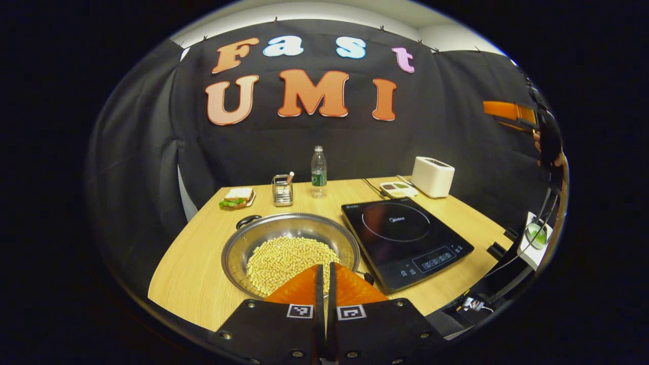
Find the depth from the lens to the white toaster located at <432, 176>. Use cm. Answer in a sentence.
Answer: The white toaster located at <432, 176> has a depth from the camera of 60 cm.
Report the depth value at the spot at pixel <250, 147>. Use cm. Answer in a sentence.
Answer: Looking through the camera, the spot at pixel <250, 147> is about 80 cm away.
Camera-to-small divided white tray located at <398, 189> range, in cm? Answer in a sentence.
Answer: The distance from the camera to the small divided white tray located at <398, 189> comes out to 69 cm.
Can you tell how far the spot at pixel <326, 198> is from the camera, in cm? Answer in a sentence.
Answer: Along the camera's viewing axis, the spot at pixel <326, 198> is 68 cm out.
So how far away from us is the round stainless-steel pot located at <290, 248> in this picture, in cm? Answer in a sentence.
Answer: The range from the camera to the round stainless-steel pot located at <290, 248> is 36 cm.
